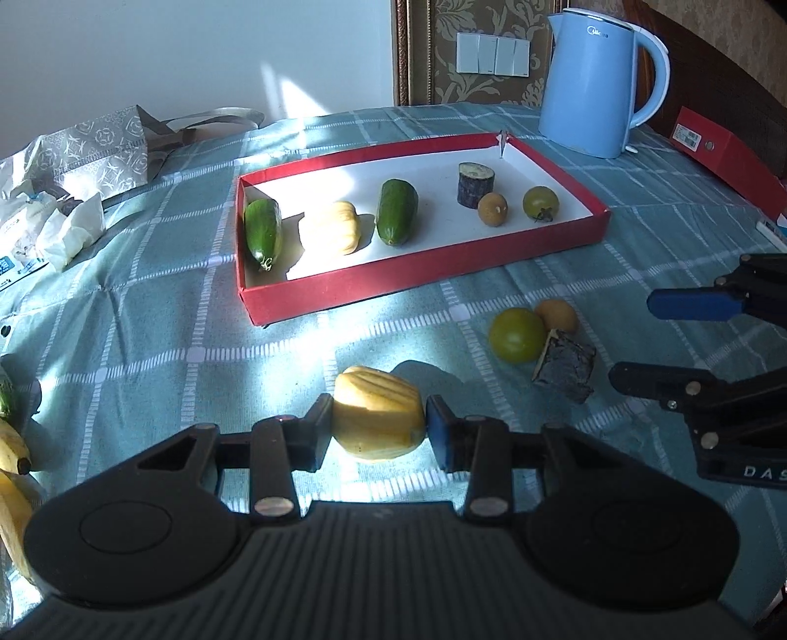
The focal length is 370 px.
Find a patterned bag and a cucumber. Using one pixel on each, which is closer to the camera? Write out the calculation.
Patterned bag: pixel (113, 154), depth: about 37.6 cm
Cucumber: pixel (397, 208), depth: about 27.9 cm
Depths: 27.9 < 37.6
Closer to the camera: cucumber
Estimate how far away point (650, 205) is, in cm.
36.2
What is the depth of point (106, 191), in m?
0.38
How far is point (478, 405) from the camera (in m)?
0.20
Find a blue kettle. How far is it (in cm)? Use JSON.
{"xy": [589, 114], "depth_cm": 42.5}
